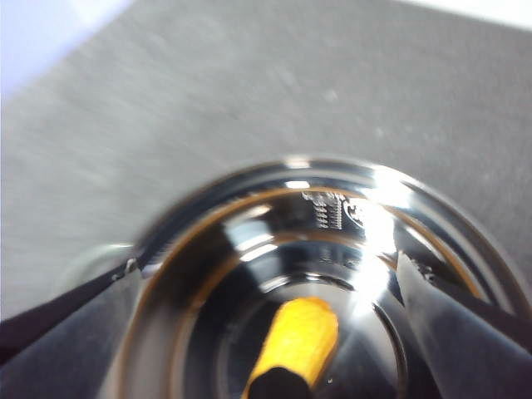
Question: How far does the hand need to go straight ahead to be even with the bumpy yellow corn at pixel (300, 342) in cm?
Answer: 7.2 centimetres

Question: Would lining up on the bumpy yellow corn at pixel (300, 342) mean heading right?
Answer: yes

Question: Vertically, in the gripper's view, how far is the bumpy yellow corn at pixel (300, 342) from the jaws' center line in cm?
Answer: down: 9.8 centimetres

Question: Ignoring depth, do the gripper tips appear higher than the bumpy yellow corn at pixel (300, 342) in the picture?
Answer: yes

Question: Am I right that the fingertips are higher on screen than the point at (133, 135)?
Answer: no

